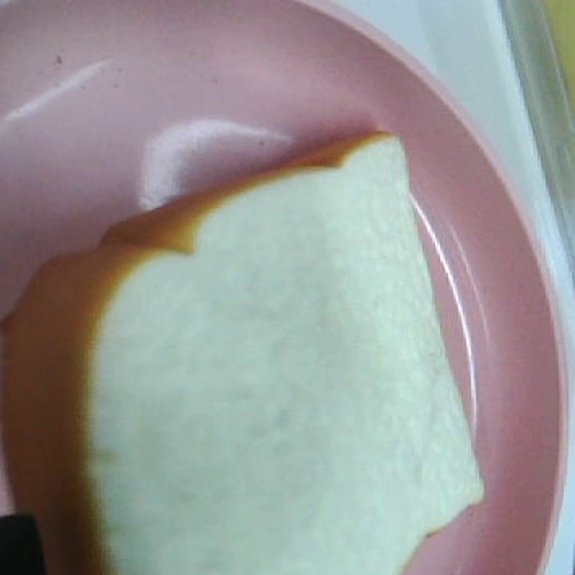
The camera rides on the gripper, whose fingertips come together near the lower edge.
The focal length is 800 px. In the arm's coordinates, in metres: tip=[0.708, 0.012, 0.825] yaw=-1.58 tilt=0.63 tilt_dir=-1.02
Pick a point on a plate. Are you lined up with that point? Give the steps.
Plate: pixel (18, 125)
Going straight down, the gripper lands at: (109, 470)
Gap right in the picture ≈ -0.023 m
Gap up in the picture ≈ 0.078 m
Picture right, in the arm's axes = (cos(yaw), sin(yaw)) = (cos(-1.58), sin(-1.58)) = (-0.009, -1.000)
Picture up, in the arm's axes = (-sin(yaw), cos(yaw)) = (1.000, -0.009)
Move = gap right × picture right + gap up × picture up = -0.023 × (-0.009, -1.000) + 0.078 × (1.000, -0.009) = (0.078, 0.022) m
Target = tip + move = (0.708, 0.012) + (0.078, 0.022) = (0.786, 0.034) m
Distance to move = √(0.078² + 0.022²) = 0.081 m
Lined up (within 0.02 m)? 0.081 ≥ 0.02, so no
